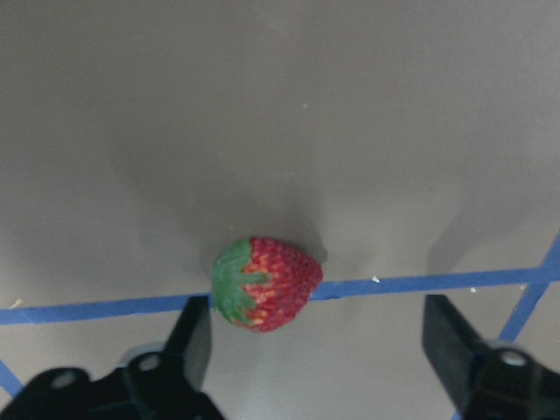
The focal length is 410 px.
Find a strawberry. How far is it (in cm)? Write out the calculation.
Pixel: (265, 280)
Edge pixels: (219, 255), (300, 309)
Size in the image = √((300 − 219)² + (309 − 255)²) = 97 px
Actual size ≈ 3.2 cm
Distance = focal length × actual size ÷ size in the image = 410 × 3.2 ÷ 97 = 13.5 cm
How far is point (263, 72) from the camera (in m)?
0.105
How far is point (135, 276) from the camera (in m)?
0.151
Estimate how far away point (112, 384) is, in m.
0.100
